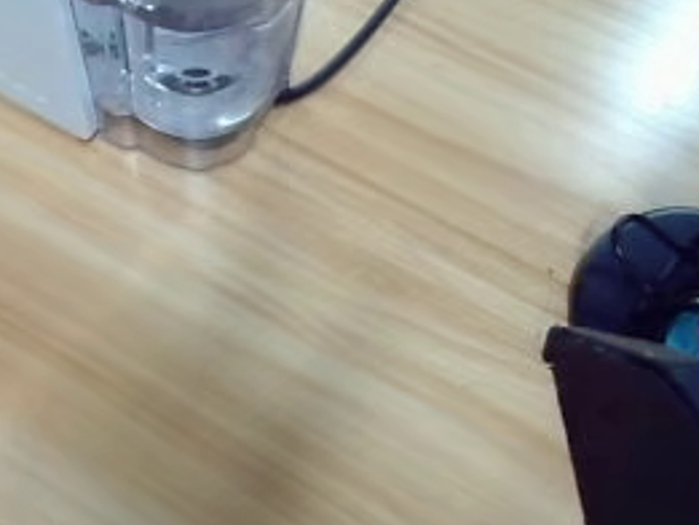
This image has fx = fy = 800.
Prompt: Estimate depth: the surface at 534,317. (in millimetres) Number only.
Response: 378

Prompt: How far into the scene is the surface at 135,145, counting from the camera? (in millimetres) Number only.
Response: 379

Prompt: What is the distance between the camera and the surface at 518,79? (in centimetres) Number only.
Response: 43.2

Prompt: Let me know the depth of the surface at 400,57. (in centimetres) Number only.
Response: 42.7

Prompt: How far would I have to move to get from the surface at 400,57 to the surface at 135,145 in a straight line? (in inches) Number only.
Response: 5.6

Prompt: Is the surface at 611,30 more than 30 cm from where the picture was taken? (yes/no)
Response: yes

